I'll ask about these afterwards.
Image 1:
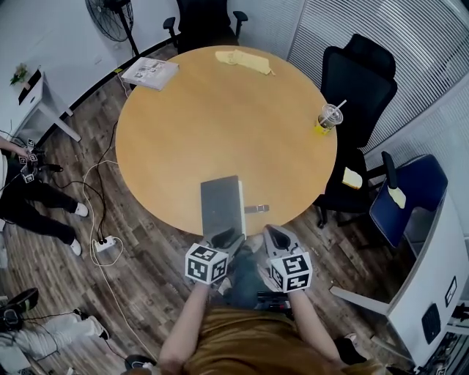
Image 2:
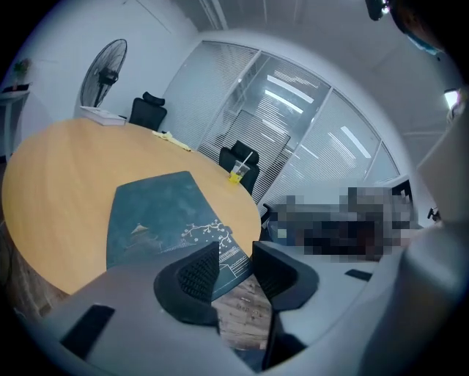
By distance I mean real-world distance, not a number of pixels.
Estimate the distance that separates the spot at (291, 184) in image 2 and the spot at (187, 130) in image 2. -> 1.514 meters
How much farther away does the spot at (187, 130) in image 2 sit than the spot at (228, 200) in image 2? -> 0.931 meters
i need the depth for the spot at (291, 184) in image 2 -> 1.226 meters
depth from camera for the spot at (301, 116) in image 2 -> 1.070 meters
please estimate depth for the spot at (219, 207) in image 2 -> 0.323 meters
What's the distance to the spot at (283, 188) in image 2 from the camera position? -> 1.254 meters
